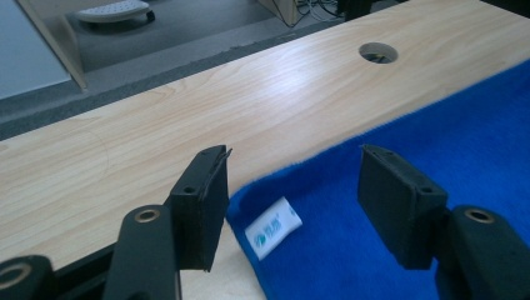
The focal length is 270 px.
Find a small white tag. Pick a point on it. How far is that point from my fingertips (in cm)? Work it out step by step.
Where the fingertips would meet: at (288, 168), depth: about 11.4 cm
Small white tag: at (279, 221), depth: about 18.7 cm
Forward = object depth - fingertip depth = 18.7 - 11.4 = 7.3 cm
Right of the fingertips: about 0.0 cm
Down from the fingertips: about 4.2 cm
Distance = sqrt(forward^2 + right^2 + down^2) = sqrt(7.3^2 + 0.0^2 + 4.2^2) = 8.4 cm
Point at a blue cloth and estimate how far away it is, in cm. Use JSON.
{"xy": [463, 139], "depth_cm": 24.6}
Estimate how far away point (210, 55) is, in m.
1.363
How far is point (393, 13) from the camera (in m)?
0.417
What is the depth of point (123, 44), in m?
1.447
